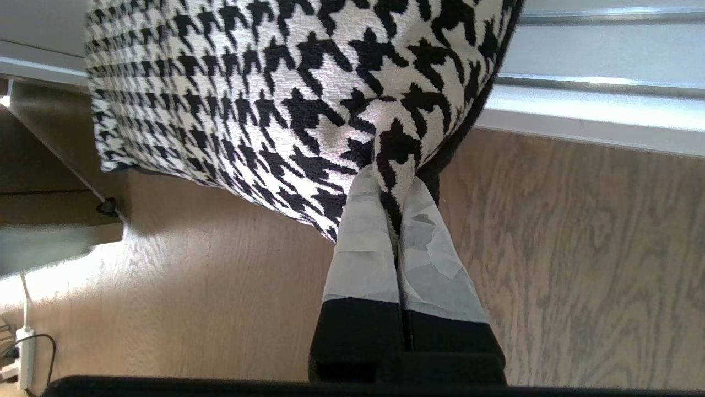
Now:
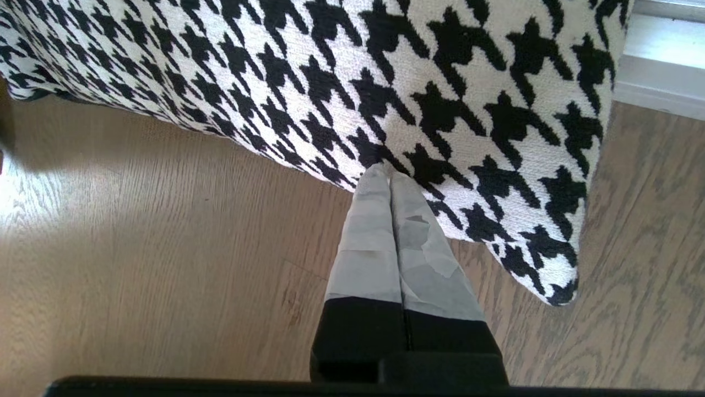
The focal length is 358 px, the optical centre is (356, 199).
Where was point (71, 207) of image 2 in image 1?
[172, 263]
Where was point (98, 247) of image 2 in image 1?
[194, 294]
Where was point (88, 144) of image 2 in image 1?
[185, 212]
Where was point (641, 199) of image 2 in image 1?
[638, 226]
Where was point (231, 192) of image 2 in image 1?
[297, 243]
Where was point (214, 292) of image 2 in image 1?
[288, 328]
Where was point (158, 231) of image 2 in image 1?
[241, 278]
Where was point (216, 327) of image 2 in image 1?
[291, 358]
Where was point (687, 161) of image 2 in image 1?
[671, 191]
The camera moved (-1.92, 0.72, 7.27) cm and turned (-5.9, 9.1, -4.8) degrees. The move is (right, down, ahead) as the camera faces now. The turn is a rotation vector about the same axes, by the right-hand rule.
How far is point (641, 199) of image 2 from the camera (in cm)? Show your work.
In image 1: (638, 226)
Lens distortion: small
With the camera's turn undone = (638, 226) rotated by (5.9, -9.1, 4.8) degrees = (553, 207)
Parallax in x = 553 - 641 = -88 px
Pixels from centre = 553 - 356 = 197 px
Depth = (focal length · move right - pixels from centre · move ahead) / parallax = (358 · (-1.92) - 197 · 7.27) / (-88) = (-687.36 - 1432.19) / (-88) = -2119.55 / (-88) = 24.1 cm
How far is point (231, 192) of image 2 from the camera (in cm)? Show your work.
In image 1: (297, 243)
Lens distortion: small
With the camera's turn undone = (297, 243) rotated by (5.9, -9.1, 4.8) degrees = (235, 199)
Parallax in y = 199 - 192 = 7 px, too small to triangulate
Depth by eye ≈ 37.1 cm
